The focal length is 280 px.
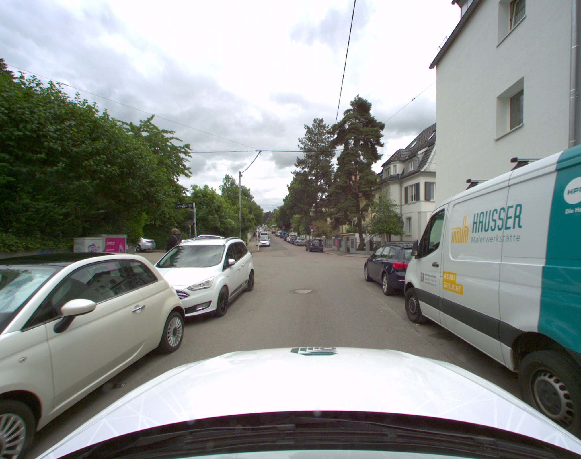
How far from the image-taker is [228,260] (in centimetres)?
677

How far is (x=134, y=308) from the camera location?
10.8 ft

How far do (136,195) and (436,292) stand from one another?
8.84 m

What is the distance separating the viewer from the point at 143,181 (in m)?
9.69

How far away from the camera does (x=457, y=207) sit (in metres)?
3.69

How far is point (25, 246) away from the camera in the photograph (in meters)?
7.15

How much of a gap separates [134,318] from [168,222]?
24217 millimetres

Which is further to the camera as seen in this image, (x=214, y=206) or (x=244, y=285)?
(x=214, y=206)

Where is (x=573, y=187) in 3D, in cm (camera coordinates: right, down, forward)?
(211, -31, 194)

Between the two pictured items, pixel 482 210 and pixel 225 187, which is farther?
pixel 225 187

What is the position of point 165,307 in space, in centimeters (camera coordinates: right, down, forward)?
(-170, 107, 394)

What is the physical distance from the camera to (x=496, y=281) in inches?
105

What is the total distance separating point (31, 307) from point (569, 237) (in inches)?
163

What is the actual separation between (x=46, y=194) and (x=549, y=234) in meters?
9.59

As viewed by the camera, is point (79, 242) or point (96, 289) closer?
point (96, 289)

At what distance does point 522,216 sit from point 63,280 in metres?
4.17

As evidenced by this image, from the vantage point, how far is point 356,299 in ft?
23.5

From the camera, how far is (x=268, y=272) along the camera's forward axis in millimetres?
12813

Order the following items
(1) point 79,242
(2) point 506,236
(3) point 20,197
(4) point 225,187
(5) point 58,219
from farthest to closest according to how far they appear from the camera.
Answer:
(4) point 225,187
(1) point 79,242
(5) point 58,219
(3) point 20,197
(2) point 506,236

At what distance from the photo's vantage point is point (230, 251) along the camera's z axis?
8.58 m

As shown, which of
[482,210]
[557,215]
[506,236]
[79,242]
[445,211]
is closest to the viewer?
[557,215]

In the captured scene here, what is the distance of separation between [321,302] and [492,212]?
4.68m

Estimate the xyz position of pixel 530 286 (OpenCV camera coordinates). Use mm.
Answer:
(2064, 480, 2218)
